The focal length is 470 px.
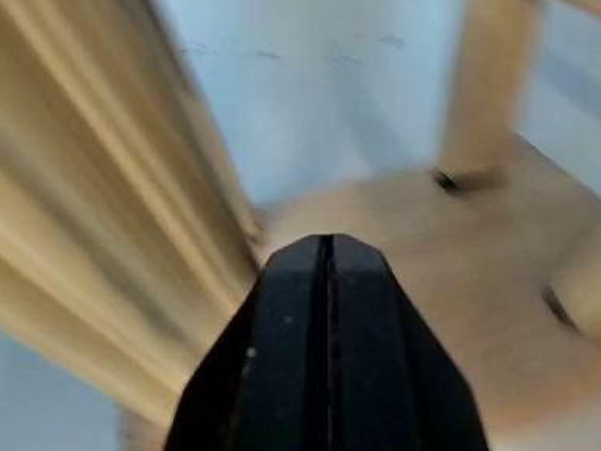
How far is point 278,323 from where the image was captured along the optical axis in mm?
70

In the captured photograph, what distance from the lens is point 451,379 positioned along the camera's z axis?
6.3cm

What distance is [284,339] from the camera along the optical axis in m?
0.068

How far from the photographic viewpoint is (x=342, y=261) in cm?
8.0
